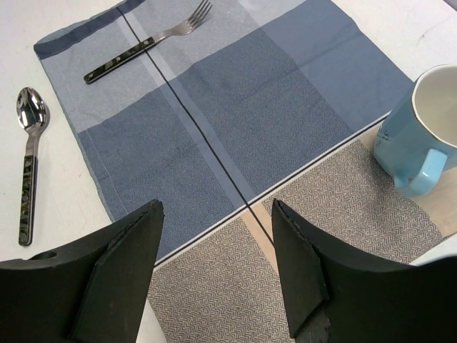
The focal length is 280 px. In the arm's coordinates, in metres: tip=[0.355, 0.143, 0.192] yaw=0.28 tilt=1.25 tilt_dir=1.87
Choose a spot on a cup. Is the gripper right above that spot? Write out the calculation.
Cup: pixel (416, 138)
Spot straight below the gripper: (232, 246)
Gap right in the picture ≈ 0.163 m
Gap up in the picture ≈ 0.077 m
Picture right, in the arm's axes = (cos(yaw), sin(yaw)) = (cos(0.28), sin(0.28)) = (0.961, 0.276)
Picture up, in the arm's axes = (-sin(yaw), cos(yaw)) = (-0.276, 0.961)
Move = gap right * picture right + gap up * picture up = 0.163 * (0.961, 0.276) + 0.077 * (-0.276, 0.961) = (0.135, 0.119) m
Target = tip + move = (0.355, 0.143) + (0.135, 0.119) = (0.490, 0.262) m
Length of the move = sqrt(0.135^2 + 0.119^2) = 0.180 m
Lined up (within 0.02 m)? 0.180 >= 0.02, so no
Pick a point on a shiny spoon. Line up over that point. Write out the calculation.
Shiny spoon: pixel (31, 106)
Spot straight below the gripper: (232, 246)
Gap right in the picture ≈ -0.273 m
Gap up in the picture ≈ 0.182 m
Picture right, in the arm's axes = (cos(yaw), sin(yaw)) = (cos(0.28), sin(0.28)) = (0.961, 0.276)
Picture up, in the arm's axes = (-sin(yaw), cos(yaw)) = (-0.276, 0.961)
Move = gap right * picture right + gap up * picture up = -0.273 * (0.961, 0.276) + 0.182 * (-0.276, 0.961) = (-0.313, 0.100) m
Target = tip + move = (0.355, 0.143) + (-0.313, 0.100) = (0.042, 0.243) m
Length of the move = sqrt((-0.313)^2 + 0.100^2) = 0.329 m
Lined up to begin with (within 0.02 m)? 0.329 >= 0.02, so no
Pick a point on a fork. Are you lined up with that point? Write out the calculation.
Fork: pixel (188, 26)
Spot straight below the gripper: (232, 246)
Gap right in the picture ≈ -0.066 m
Gap up in the picture ≈ 0.319 m
Picture right, in the arm's axes = (cos(yaw), sin(yaw)) = (cos(0.28), sin(0.28)) = (0.961, 0.276)
Picture up, in the arm's axes = (-sin(yaw), cos(yaw)) = (-0.276, 0.961)
Move = gap right * picture right + gap up * picture up = -0.066 * (0.961, 0.276) + 0.319 * (-0.276, 0.961) = (-0.151, 0.288) m
Target = tip + move = (0.355, 0.143) + (-0.151, 0.288) = (0.204, 0.431) m
Length of the move = sqrt((-0.151)^2 + 0.288^2) = 0.325 m
Lined up (within 0.02 m)? 0.325 >= 0.02, so no
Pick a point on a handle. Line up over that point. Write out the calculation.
Handle: pixel (148, 43)
Spot straight below the gripper: (232, 246)
Gap right in the picture ≈ -0.125 m
Gap up in the picture ≈ 0.291 m
Picture right, in the arm's axes = (cos(yaw), sin(yaw)) = (cos(0.28), sin(0.28)) = (0.961, 0.276)
Picture up, in the arm's axes = (-sin(yaw), cos(yaw)) = (-0.276, 0.961)
Move = gap right * picture right + gap up * picture up = -0.125 * (0.961, 0.276) + 0.291 * (-0.276, 0.961) = (-0.200, 0.245) m
Target = tip + move = (0.355, 0.143) + (-0.200, 0.245) = (0.155, 0.388) m
Length of the move = sqrt((-0.200)^2 + 0.245^2) = 0.316 m
Lined up to begin with (within 0.02 m)? 0.316 >= 0.02, so no
